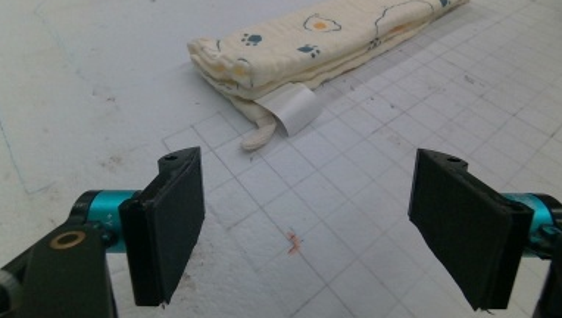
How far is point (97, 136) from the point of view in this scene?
0.609ft

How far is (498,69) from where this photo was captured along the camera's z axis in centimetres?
25.0

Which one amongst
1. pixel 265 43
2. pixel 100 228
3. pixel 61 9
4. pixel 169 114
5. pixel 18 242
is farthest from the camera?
pixel 61 9

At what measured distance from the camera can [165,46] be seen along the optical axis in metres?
0.248

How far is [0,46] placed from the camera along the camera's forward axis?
23.8 centimetres

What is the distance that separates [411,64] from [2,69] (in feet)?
0.984

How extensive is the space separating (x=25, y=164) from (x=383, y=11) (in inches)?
10.53

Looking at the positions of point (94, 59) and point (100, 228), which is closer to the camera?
point (100, 228)

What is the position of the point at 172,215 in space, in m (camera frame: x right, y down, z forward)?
(-0.026, 0.014, 0.076)

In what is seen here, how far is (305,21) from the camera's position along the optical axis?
0.806 ft

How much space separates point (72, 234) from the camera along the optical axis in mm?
65

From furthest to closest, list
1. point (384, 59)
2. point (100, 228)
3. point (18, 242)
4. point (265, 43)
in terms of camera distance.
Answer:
point (384, 59)
point (265, 43)
point (18, 242)
point (100, 228)

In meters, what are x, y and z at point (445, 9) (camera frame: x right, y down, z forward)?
(0.146, -0.134, 0.283)

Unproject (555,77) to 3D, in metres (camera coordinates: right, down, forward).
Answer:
(0.213, -0.064, 0.248)

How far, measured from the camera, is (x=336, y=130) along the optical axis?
0.199 meters

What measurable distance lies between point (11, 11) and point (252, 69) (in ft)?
0.825

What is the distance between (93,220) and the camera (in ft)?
0.245

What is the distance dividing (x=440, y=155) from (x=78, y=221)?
0.100 metres

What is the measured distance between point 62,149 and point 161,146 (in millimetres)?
55

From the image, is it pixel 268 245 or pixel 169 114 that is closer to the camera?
pixel 268 245

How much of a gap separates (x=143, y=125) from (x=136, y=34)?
4.33 inches

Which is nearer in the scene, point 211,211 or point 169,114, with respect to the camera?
point 211,211

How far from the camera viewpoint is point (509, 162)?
190mm
